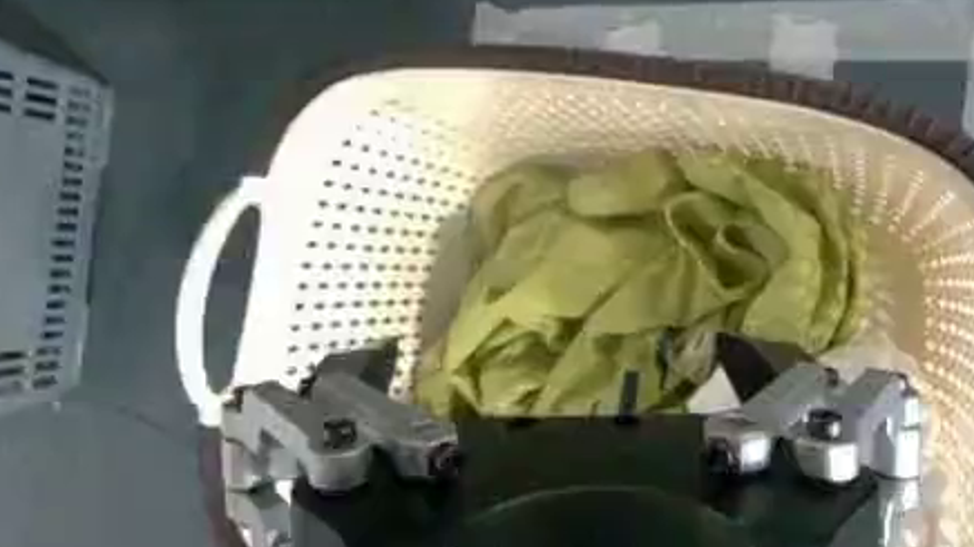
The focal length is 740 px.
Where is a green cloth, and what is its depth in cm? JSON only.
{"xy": [642, 275], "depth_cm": 36.3}
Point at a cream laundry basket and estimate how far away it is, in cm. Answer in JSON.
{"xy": [932, 253], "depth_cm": 30.7}
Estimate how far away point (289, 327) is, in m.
0.37
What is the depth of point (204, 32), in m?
0.61
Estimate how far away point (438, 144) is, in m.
0.41
